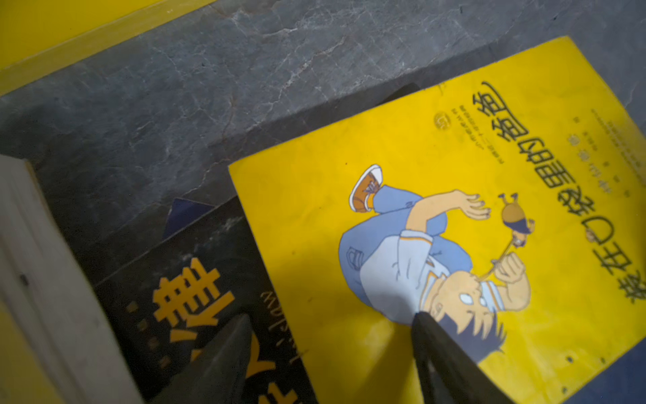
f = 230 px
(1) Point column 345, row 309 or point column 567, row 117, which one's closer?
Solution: point column 345, row 309
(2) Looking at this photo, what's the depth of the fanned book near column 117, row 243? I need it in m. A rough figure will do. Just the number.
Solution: not visible
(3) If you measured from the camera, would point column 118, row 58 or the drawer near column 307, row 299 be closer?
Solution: not visible
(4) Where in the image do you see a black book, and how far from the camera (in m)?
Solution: column 188, row 304, 0.10 m
